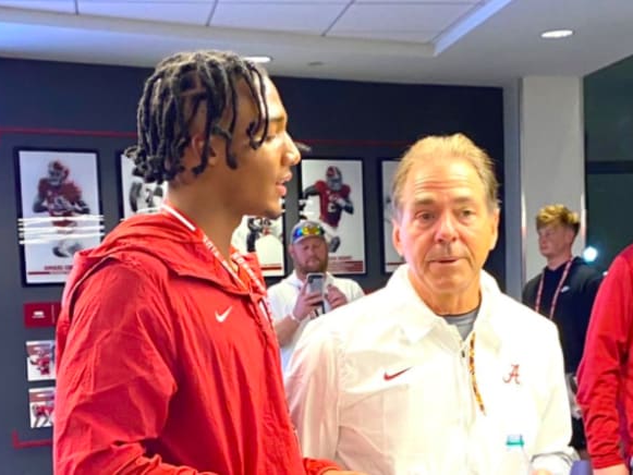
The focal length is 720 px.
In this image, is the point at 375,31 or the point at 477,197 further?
the point at 375,31

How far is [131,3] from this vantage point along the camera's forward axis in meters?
3.08

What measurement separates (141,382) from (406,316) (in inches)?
23.3

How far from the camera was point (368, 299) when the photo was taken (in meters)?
1.31

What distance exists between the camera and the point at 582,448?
353 cm

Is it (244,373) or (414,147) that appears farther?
(414,147)

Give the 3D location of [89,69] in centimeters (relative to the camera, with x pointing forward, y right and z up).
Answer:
(393, -123, 91)

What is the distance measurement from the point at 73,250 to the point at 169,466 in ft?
11.1

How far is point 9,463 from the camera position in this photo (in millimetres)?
3805

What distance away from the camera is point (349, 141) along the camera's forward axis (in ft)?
14.7

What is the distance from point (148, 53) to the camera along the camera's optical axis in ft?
12.3

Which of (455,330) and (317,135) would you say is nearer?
(455,330)

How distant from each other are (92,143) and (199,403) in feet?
11.2

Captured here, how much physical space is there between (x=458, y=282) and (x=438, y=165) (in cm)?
21

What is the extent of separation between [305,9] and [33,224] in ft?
6.06

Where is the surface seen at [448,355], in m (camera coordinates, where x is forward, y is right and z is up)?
(1.24, 0.23, -0.20)

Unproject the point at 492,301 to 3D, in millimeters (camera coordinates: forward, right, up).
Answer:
(1319, 324, -117)

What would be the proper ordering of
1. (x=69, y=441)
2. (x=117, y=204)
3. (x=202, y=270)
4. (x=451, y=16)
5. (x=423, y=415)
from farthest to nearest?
(x=117, y=204)
(x=451, y=16)
(x=423, y=415)
(x=202, y=270)
(x=69, y=441)

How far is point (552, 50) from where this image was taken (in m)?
3.90

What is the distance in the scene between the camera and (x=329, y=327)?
1246 millimetres

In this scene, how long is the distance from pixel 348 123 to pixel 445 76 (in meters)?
0.67

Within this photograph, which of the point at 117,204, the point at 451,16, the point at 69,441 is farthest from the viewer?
the point at 117,204

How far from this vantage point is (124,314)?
2.54 feet
